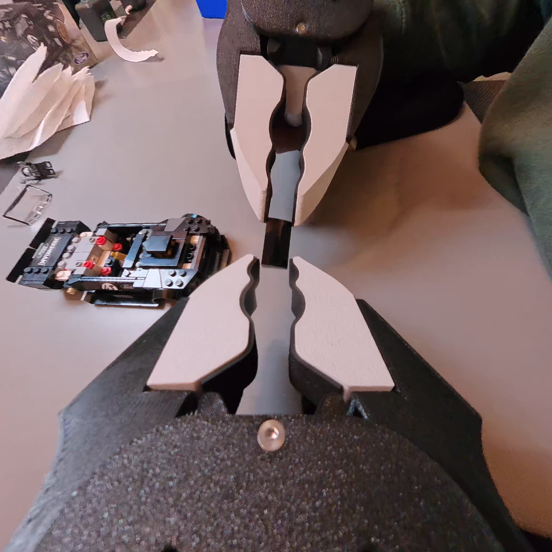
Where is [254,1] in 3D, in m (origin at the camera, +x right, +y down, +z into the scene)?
(-0.012, -0.149, 0.125)

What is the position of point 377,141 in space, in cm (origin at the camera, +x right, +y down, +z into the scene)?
(10.3, -13.8, 23.6)

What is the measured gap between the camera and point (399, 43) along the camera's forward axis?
0.199 meters

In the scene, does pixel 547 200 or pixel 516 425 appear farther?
pixel 547 200

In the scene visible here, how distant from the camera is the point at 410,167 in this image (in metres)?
0.219

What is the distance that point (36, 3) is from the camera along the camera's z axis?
36.2 cm

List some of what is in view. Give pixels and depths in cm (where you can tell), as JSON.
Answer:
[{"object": "tabletop", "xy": [418, 268], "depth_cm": 17.2}, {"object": "half-built black car", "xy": [119, 262]}]

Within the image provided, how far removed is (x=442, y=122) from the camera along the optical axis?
0.234 m

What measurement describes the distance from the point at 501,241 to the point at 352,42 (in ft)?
0.553

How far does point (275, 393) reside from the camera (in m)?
0.148

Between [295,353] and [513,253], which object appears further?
[513,253]

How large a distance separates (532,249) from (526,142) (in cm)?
7.7

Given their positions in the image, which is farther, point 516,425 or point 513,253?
point 513,253

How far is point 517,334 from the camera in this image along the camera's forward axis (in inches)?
5.64

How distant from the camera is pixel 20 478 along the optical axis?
0.479ft

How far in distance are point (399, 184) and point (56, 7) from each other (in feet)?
2.023

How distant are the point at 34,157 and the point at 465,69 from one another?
0.539 metres

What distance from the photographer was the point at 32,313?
0.670 ft
